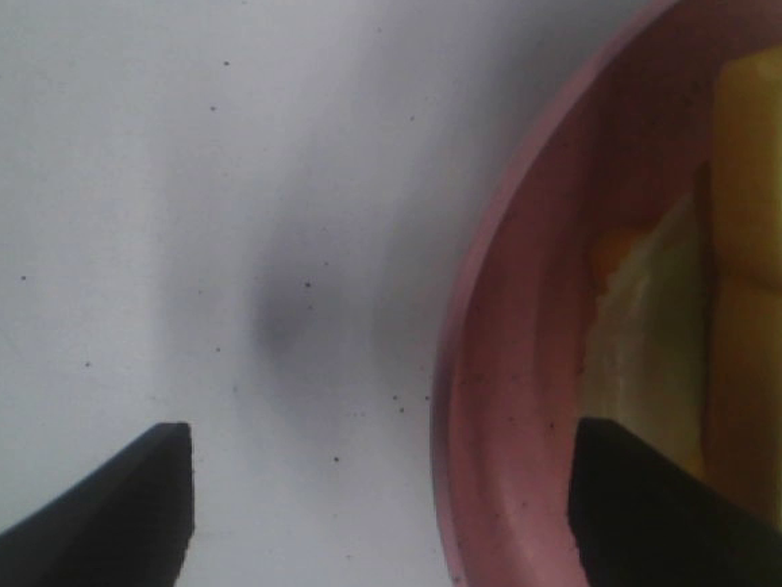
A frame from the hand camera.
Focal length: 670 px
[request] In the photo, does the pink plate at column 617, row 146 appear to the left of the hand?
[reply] no
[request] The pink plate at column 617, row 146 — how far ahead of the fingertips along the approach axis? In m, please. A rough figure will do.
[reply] The pink plate at column 617, row 146 lies ahead of the gripper tips, along the gripper axis, by 0.05 m.
